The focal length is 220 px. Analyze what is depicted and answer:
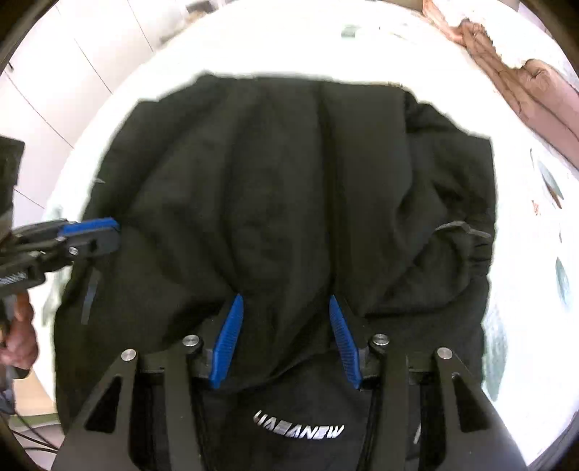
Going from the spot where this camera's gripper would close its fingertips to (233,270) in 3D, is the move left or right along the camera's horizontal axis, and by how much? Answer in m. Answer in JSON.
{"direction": "left", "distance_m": 0.033}

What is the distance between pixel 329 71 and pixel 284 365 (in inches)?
15.39

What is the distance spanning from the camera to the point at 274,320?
0.389ft

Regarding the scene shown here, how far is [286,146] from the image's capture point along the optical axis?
137mm

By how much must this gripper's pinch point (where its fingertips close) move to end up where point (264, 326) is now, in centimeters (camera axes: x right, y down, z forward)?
(-1.5, 1.1, -1.1)

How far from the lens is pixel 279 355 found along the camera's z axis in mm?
114

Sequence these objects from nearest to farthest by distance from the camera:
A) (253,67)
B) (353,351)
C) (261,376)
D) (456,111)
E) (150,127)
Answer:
(353,351) < (261,376) < (150,127) < (456,111) < (253,67)

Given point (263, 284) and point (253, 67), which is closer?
point (263, 284)

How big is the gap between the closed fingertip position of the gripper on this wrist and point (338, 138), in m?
0.11

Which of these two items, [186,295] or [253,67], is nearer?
[186,295]

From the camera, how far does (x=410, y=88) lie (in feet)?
0.86

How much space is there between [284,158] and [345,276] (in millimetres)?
82

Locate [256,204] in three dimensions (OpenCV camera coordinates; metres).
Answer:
(-0.019, -0.022, 0.130)

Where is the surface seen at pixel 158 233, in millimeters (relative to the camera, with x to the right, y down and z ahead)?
(-81, -4, 121)

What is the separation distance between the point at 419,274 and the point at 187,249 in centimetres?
15.3

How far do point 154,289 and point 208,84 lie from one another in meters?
0.16

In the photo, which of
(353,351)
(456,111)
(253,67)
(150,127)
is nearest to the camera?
(353,351)

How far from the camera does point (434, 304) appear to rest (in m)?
0.13

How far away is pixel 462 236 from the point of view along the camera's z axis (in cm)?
13.9

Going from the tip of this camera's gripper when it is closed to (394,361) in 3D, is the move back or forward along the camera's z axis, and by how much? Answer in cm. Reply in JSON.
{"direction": "back", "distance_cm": 7.0}

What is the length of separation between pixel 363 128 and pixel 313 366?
16.1cm

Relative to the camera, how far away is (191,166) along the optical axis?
0.13 metres

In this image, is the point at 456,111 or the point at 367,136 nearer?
the point at 367,136

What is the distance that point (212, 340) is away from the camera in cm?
7.5

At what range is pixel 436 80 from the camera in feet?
0.90

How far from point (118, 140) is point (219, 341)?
0.17 meters

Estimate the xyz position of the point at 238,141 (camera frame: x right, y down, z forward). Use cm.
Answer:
(-3.4, -6.6, 13.5)
